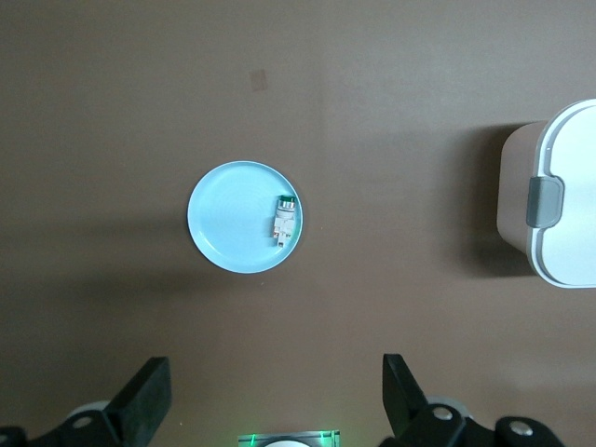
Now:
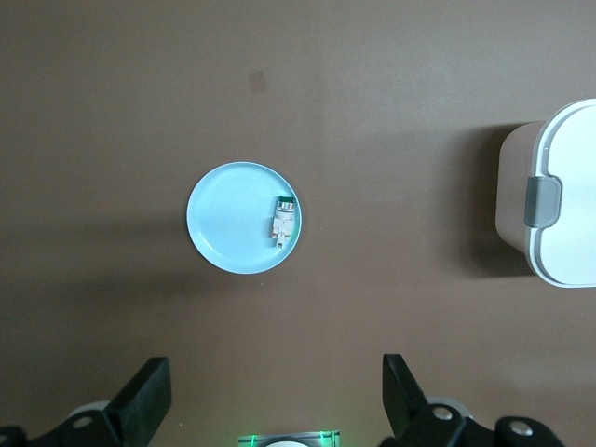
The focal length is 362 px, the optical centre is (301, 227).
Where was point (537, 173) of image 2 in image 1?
[539, 173]
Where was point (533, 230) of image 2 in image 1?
[534, 230]
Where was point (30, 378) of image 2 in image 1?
[29, 377]
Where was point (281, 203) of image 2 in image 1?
[282, 202]
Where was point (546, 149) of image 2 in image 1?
[548, 149]
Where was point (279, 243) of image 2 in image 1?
[280, 242]
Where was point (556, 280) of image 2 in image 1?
[558, 281]
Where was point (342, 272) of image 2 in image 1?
[343, 272]
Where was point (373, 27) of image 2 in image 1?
[375, 26]
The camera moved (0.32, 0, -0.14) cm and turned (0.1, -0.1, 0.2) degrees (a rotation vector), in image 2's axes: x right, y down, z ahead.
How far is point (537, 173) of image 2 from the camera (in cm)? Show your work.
Match in image 1: (539, 173)
Lens distortion: small
With the camera's turn undone = (539, 173) rotated by (-0.1, 0.1, -0.2) degrees = (540, 173)
Disparity in x = 540 - 537 = 3 px, too small to triangulate
Depth by eye ≈ 44.5 cm
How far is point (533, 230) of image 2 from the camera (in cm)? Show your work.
Match in image 1: (534, 230)
Lens distortion: small
With the camera's turn undone = (534, 230) rotated by (-0.1, 0.1, -0.2) degrees = (535, 230)
Disparity in x = 535 - 533 = 2 px, too small to triangulate
Depth by eye ≈ 45.9 cm
